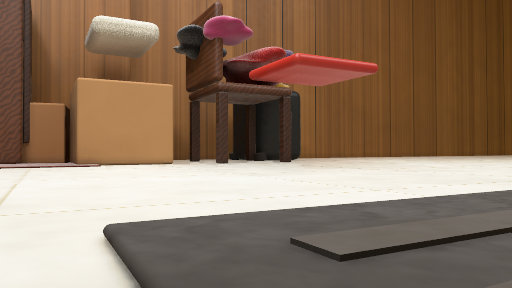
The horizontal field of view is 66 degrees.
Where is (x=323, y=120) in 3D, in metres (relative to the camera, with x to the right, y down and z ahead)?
(0.690, -0.240, 4.050)

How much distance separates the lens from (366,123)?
4326mm

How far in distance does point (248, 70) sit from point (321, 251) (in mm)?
2426

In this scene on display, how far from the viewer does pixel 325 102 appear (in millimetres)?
4066

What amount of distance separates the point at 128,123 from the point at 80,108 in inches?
9.64

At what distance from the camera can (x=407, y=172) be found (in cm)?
132.1

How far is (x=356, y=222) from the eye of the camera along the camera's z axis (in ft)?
1.110

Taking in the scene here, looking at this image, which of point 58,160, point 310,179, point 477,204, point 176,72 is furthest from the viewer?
point 176,72

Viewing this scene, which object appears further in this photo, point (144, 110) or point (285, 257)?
point (144, 110)

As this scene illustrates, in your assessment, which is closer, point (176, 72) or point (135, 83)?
point (135, 83)

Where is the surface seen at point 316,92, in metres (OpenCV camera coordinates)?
(0.613, -0.521, 4.014)

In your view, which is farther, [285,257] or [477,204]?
[477,204]

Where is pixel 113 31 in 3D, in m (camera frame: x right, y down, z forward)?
(-0.779, -0.615, 2.167)

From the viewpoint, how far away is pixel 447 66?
4.982 m

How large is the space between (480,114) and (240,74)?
404.7cm

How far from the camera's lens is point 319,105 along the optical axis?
4.029 meters

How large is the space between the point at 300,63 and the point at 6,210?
1.291m

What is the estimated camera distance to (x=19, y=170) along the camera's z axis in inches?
61.00

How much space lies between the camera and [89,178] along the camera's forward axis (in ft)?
3.534

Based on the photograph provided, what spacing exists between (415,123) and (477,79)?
1.350 m

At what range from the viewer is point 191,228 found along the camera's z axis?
314 mm

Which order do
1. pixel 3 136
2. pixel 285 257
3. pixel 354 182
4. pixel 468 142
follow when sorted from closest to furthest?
pixel 285 257 < pixel 354 182 < pixel 3 136 < pixel 468 142

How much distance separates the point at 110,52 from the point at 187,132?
1.040 metres
